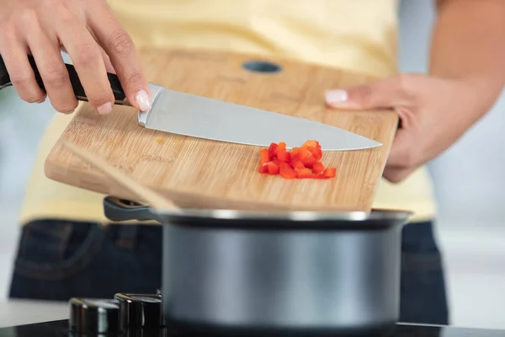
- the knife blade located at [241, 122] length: 19.8 centimeters
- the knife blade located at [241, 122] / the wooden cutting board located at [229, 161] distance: 5.5 centimeters
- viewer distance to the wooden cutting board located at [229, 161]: 89.5 centimeters
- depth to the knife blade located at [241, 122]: 93.9 centimeters
